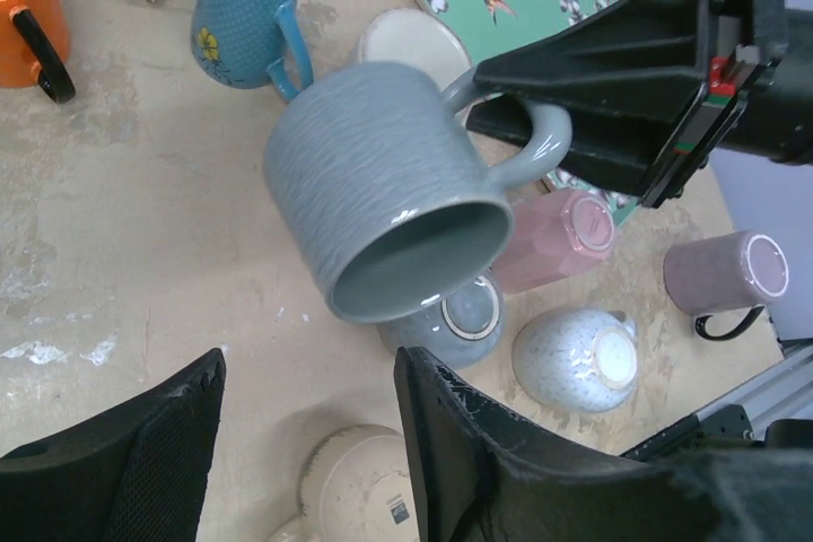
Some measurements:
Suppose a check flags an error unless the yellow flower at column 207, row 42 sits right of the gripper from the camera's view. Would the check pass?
no
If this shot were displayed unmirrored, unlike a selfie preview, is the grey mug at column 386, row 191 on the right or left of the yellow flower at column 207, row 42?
right
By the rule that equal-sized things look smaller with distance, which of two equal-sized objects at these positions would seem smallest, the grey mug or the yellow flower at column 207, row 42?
the yellow flower
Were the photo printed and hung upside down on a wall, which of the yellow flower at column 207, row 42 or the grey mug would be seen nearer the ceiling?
the grey mug
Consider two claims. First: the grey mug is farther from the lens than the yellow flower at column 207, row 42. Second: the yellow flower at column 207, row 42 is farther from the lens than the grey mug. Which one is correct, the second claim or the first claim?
the second claim
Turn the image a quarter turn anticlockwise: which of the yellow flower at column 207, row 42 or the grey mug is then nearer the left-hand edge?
the yellow flower
